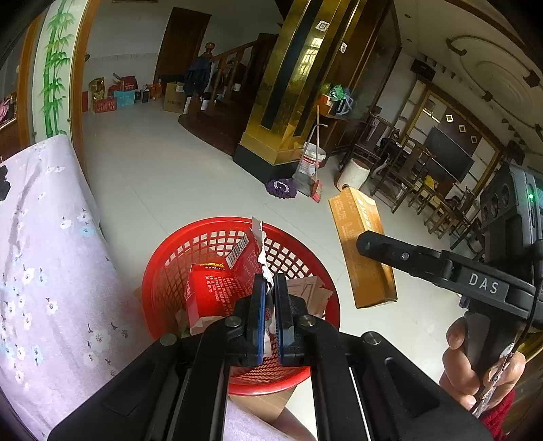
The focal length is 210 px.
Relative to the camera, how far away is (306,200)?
1.96 metres

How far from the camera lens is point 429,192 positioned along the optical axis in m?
2.97

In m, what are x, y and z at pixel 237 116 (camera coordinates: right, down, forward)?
(-0.404, -1.361, 2.334)

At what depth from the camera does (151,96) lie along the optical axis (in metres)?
3.00

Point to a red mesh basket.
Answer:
(176, 271)

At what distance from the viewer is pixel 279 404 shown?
247mm

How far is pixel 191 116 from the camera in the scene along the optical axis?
2.51 meters

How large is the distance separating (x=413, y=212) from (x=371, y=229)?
3626 mm

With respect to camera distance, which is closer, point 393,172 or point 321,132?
point 321,132

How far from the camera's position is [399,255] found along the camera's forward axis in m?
0.12

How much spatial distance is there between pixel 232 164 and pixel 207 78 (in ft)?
4.44

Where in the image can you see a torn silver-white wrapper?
[262, 253]

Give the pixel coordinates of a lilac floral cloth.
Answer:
(44,258)

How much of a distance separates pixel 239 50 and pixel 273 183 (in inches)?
80.01

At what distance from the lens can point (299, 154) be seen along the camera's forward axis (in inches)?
78.79

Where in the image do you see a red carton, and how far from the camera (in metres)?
(210, 288), 0.142 metres

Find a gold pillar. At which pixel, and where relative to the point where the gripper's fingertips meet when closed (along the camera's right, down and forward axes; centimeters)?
(288, 102), offset (15.2, -102.9, 134.0)

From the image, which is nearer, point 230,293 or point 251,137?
point 230,293

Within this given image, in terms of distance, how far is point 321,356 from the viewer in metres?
0.06

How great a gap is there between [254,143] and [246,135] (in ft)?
0.36

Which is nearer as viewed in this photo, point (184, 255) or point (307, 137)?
point (184, 255)

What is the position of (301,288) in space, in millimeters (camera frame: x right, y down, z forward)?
(34, 69, 221)
